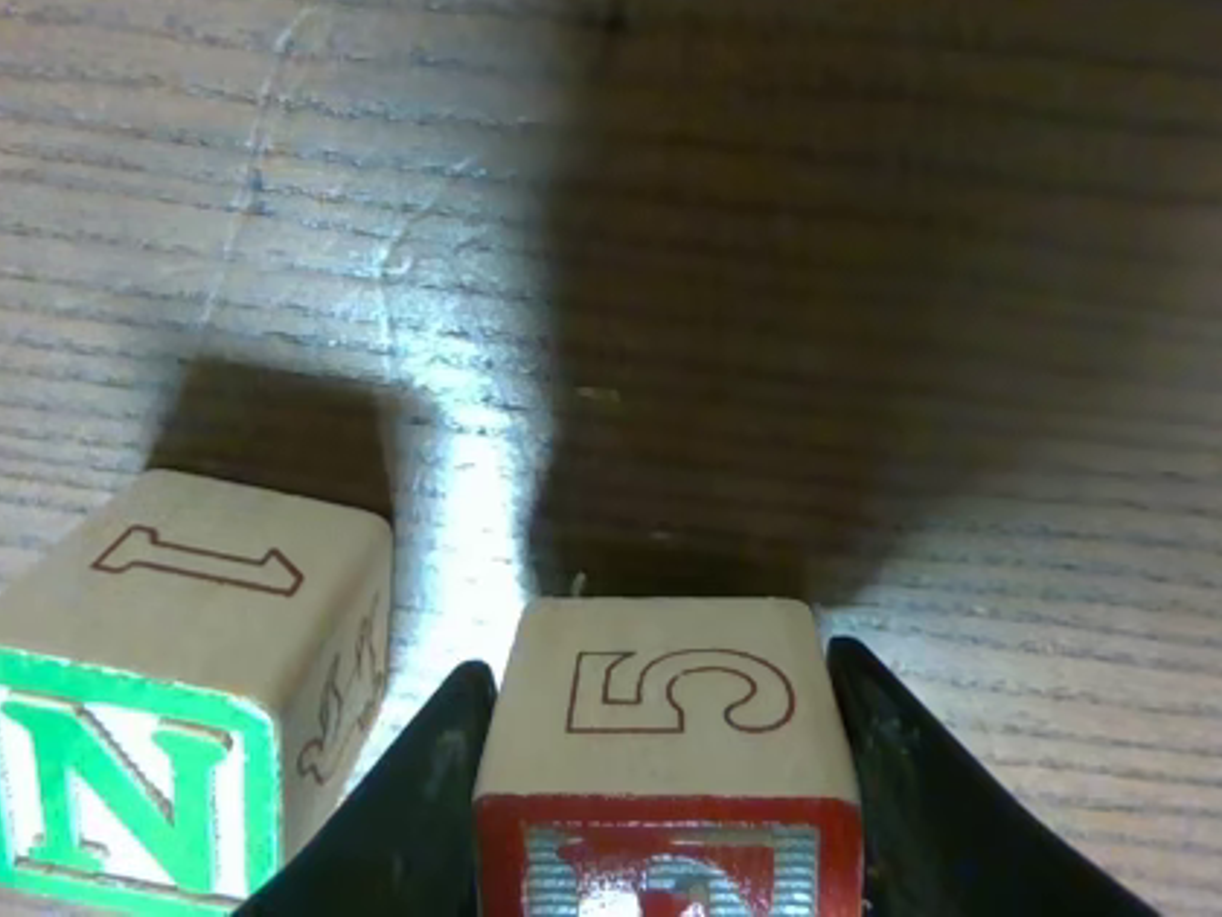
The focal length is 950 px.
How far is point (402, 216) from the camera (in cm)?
9.2
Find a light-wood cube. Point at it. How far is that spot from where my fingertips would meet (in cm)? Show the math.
Where the fingertips would meet: at (634, 735), depth: about 9.5 cm
Light-wood cube: at (667, 790), depth: about 7.4 cm
Forward = object depth - fingertip depth = 7.4 - 9.5 = -2.1 cm
Right of the fingertips: about 0.3 cm
Down from the fingertips: about -0.3 cm
Straight-line distance = sqrt(forward^2 + right^2 + down^2) = sqrt((-2.1)^2 + 0.3^2 + (-0.3)^2) = 2.1 cm
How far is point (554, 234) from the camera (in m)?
0.091
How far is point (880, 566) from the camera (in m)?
0.102
